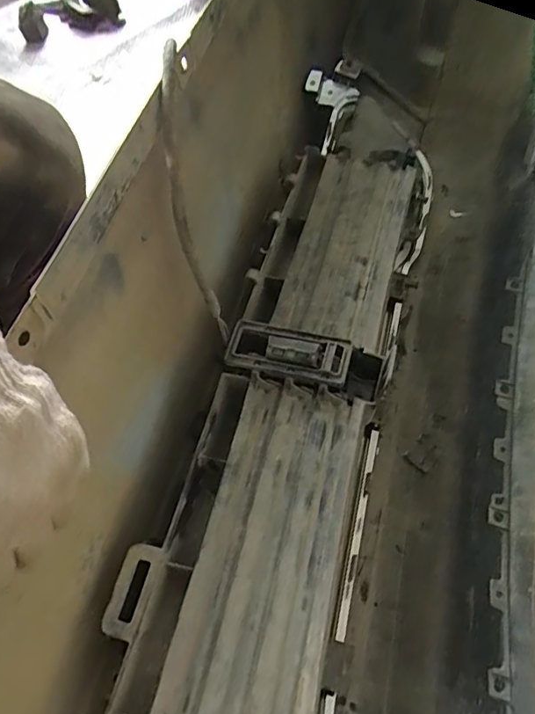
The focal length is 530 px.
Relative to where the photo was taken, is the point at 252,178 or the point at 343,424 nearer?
the point at 343,424

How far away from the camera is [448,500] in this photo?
2.106ft

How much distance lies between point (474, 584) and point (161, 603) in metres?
0.348

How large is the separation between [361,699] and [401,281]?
1.705 ft

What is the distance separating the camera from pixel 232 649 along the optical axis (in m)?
0.399

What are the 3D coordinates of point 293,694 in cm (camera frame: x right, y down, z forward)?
(1.9, 24.4, 37.7)

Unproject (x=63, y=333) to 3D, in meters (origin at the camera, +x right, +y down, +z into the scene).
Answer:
(-0.149, -0.017, 0.385)

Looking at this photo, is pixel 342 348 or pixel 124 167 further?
pixel 342 348

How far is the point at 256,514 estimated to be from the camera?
45.6cm

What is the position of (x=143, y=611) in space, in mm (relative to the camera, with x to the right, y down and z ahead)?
(-99, 204, 415)

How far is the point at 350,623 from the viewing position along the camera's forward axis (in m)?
0.564

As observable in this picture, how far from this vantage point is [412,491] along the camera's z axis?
0.650 m

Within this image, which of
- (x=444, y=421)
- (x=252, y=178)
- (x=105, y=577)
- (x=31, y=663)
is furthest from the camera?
(x=252, y=178)

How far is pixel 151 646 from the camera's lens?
0.424 meters

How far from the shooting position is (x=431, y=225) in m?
0.882

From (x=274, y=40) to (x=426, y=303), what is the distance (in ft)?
1.375

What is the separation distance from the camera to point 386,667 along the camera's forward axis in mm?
549

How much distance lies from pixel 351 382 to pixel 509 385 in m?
0.191

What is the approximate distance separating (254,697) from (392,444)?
0.379 m

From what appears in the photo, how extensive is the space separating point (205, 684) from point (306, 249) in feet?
1.478

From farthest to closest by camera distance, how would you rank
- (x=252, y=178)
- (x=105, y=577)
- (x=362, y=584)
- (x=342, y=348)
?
1. (x=252, y=178)
2. (x=362, y=584)
3. (x=342, y=348)
4. (x=105, y=577)

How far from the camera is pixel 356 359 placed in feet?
1.812

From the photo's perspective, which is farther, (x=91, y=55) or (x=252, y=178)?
(x=91, y=55)
